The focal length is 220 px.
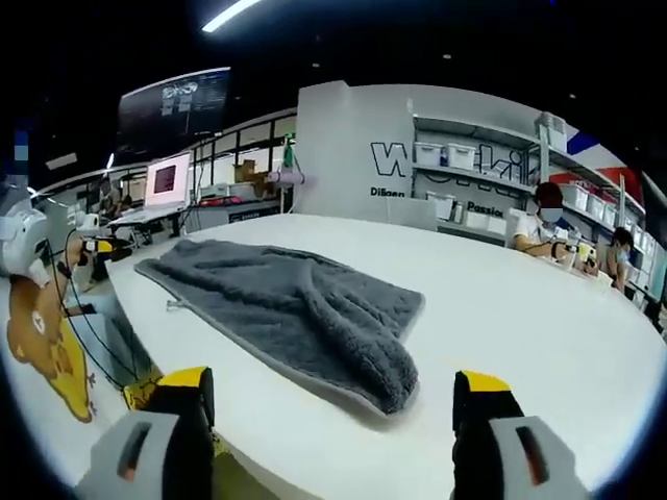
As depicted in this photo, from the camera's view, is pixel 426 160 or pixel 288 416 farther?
pixel 426 160

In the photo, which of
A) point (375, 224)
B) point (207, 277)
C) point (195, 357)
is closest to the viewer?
point (195, 357)

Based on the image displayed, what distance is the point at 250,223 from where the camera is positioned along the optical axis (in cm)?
106.8

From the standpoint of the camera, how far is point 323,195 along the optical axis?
119.68 inches

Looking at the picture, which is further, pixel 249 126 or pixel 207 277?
pixel 249 126

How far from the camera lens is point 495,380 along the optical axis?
7.3cm

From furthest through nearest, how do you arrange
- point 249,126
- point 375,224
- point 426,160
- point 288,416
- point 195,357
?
point 249,126 > point 426,160 > point 375,224 > point 195,357 > point 288,416

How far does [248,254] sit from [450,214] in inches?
86.33

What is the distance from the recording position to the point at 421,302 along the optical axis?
13.99 inches

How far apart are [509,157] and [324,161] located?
2.544 meters

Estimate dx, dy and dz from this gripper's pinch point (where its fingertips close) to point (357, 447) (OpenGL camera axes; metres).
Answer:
(0.007, -0.089, -0.006)

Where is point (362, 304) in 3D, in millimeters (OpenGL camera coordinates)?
(39, -52, -311)

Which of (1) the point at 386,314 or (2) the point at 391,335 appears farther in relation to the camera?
(1) the point at 386,314

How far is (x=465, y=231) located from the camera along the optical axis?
208.5 centimetres

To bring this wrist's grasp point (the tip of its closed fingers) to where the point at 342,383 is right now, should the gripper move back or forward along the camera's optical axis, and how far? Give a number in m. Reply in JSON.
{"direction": "forward", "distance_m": 0.063}

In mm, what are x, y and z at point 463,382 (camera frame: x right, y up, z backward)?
(62, -55, -82)

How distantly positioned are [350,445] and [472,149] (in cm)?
229.7

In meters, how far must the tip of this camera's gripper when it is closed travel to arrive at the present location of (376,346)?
0.085

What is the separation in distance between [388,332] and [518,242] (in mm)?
1295

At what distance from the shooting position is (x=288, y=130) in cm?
349.4

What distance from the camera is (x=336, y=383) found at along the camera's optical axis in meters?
0.191

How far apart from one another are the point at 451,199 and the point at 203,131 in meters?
2.229

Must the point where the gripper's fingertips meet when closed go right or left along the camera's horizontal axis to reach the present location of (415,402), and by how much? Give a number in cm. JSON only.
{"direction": "right", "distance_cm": 6.7}

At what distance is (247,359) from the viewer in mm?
223

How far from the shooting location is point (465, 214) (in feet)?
6.474

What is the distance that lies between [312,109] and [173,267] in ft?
10.521

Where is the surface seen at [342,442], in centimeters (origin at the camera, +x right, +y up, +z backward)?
(0.6, -14.2, -13.9)
